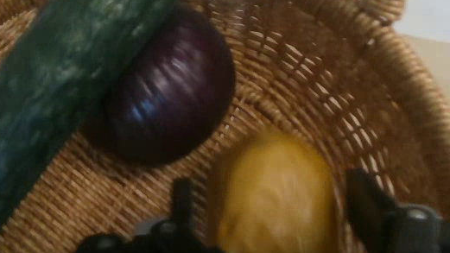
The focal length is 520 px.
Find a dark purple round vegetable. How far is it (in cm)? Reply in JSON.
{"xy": [168, 99], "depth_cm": 22.6}
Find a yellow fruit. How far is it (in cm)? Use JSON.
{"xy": [277, 203], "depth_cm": 19.9}
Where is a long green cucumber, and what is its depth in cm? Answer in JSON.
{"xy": [45, 103], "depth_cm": 19.6}
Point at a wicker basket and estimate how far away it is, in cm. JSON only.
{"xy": [303, 70], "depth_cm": 26.0}
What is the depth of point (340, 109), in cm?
25.1
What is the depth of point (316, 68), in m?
0.25
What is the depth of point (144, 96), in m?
0.22
